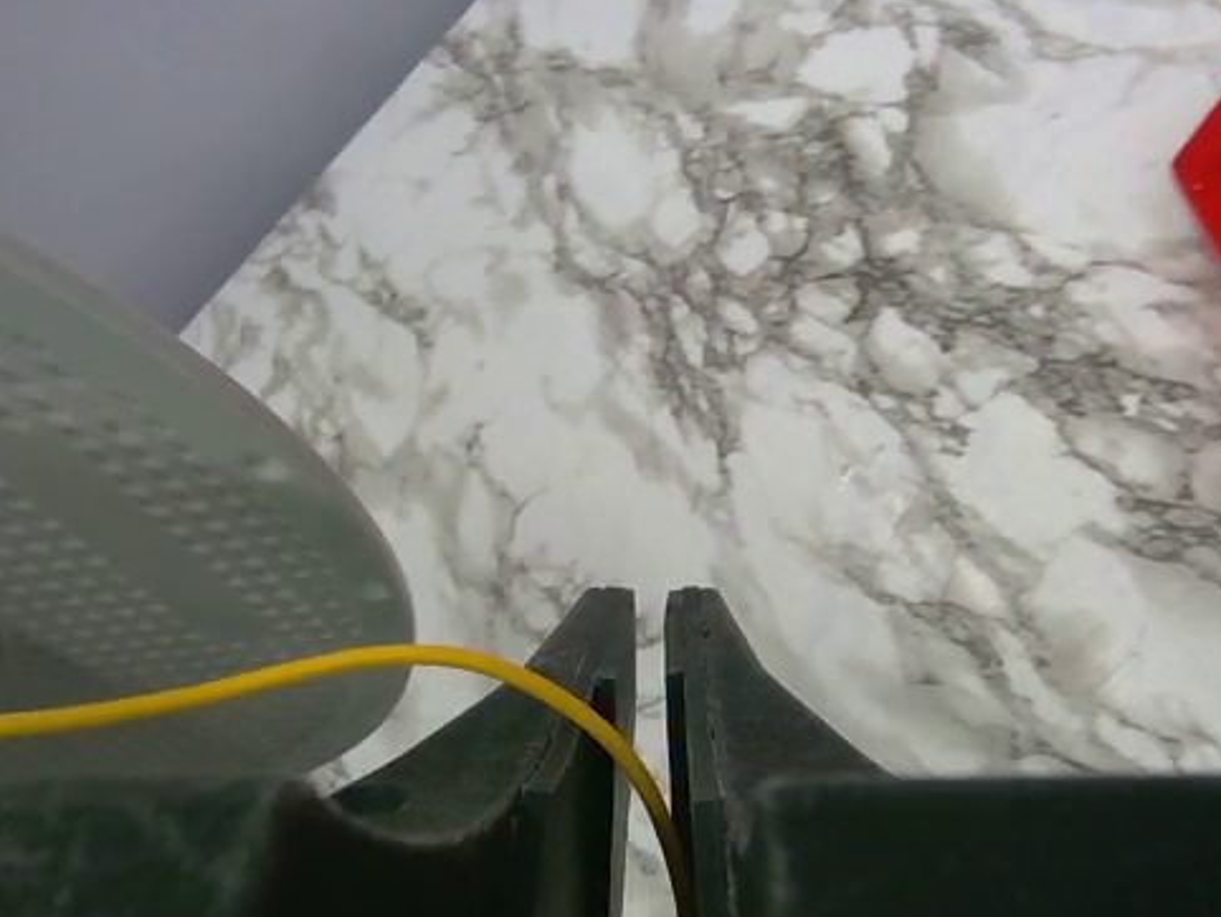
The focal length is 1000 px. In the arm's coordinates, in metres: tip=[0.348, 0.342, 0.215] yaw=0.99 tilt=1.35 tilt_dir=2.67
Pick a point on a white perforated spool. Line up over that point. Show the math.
White perforated spool: pixel (105, 525)
Where the gripper would land: (958, 794)
Error right in the image ≈ -0.036 m
Error up in the image ≈ -0.003 m
Image right, in the arm's axes = (cos(yaw), sin(yaw)) = (cos(0.99), sin(0.99)) = (0.549, 0.836)
Image up, in the arm's axes = (-sin(yaw), cos(yaw)) = (-0.836, 0.549)
Move = error right * image right + error up * image up = -0.036 * (0.549, 0.836) + (-0.003) * (-0.836, 0.549) = (-0.017, -0.032) m
New position = tip + move = (0.348, 0.342) + (-0.017, -0.032) = (0.331, 0.310) m
Distance to move = sqrt((-0.017)^2 + (-0.032)^2) = 0.036 m
Lined up to begin with (within 0.02 m)? 0.036 >= 0.02, so no
